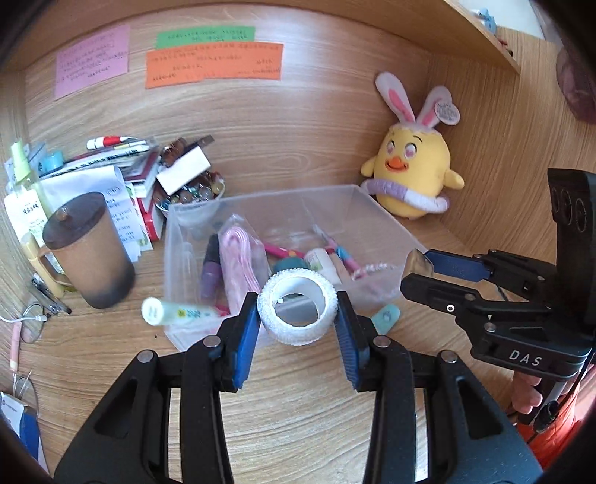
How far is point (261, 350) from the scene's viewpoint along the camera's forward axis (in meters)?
0.202

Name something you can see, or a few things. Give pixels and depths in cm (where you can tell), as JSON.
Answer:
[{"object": "clear plastic bin", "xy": [387, 227]}, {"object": "yellow plush chick", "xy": [414, 168], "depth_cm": 33.2}, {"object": "brown lidded mug", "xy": [89, 250]}]

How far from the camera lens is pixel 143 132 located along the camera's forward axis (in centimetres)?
26.7

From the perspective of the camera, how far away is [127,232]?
24.8 centimetres

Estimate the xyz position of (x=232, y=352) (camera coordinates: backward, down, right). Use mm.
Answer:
(-73, 40, -23)

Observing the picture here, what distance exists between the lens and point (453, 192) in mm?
374

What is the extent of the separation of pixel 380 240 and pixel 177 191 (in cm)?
28.7

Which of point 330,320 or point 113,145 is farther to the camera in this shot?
point 113,145

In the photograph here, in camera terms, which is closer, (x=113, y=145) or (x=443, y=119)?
(x=113, y=145)

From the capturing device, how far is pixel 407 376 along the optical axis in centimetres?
5.7

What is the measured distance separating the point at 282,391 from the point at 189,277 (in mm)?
161

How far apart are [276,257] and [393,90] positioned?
36.4 cm

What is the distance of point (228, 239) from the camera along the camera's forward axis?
0.217m

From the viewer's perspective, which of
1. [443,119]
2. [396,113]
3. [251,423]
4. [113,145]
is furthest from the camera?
[396,113]

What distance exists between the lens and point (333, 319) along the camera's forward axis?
0.107 meters

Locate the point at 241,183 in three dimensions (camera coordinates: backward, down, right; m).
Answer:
(-0.392, -0.101, -0.099)

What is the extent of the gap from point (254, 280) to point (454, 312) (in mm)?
146

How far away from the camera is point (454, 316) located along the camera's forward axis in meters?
0.243
